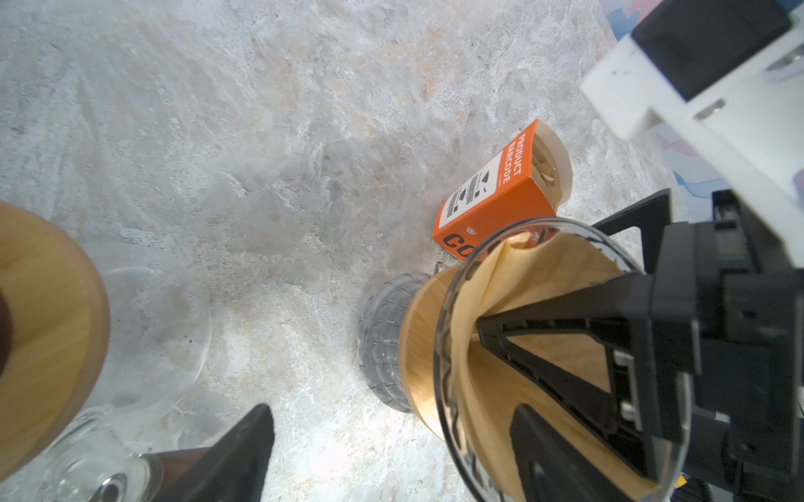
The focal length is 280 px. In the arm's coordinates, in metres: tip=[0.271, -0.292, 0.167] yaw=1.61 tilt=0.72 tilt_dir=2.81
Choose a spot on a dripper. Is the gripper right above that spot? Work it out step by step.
Dripper: pixel (419, 347)
Where the gripper would land: (335, 357)
Error right in the image: about 0.031 m
Error up in the image: about 0.016 m
Image right, in the arm's axes = (cos(yaw), sin(yaw)) = (cos(1.61), sin(1.61)) = (-0.039, 0.999)
Image up, in the arm's axes = (-sin(yaw), cos(yaw)) = (-0.999, -0.039)
Move = error right * image right + error up * image up = 0.031 * (-0.039, 0.999) + 0.016 * (-0.999, -0.039) = (-0.017, 0.030) m
Target = tip + move = (0.271, -0.292) + (-0.017, 0.030) = (0.254, -0.262) m
Length of the move = sqrt((-0.017)^2 + 0.030^2) = 0.034 m
Lined up (within 0.02 m)? 0.034 >= 0.02, so no
